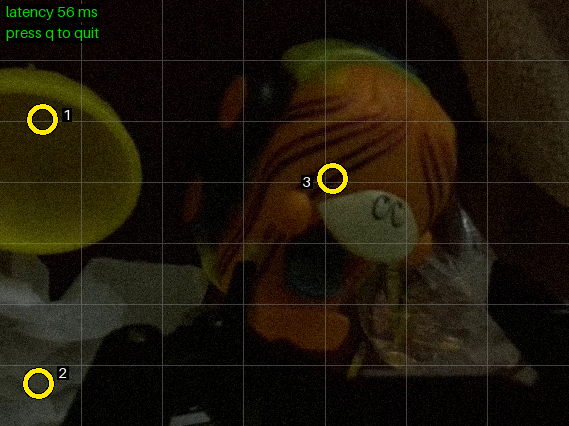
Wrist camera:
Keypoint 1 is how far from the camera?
Approx. 14.3 cm.
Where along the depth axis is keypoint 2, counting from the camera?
Approx. 20.8 cm.
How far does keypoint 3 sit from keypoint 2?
Approx. 17.4 cm.
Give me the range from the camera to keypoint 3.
Approx. 14.4 cm.
